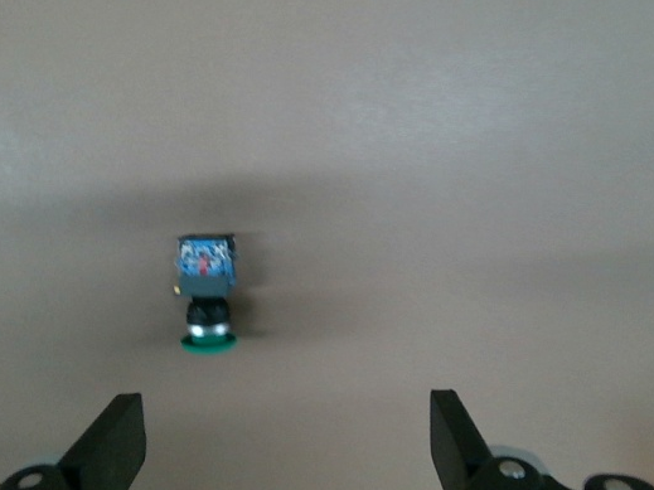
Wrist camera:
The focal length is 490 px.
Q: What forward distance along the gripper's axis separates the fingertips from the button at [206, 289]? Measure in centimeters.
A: That'd be 15.4 cm.
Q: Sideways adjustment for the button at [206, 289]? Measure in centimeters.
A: It's 6.1 cm left.
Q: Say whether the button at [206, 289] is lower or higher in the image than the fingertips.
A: The button at [206, 289] is higher in the image.
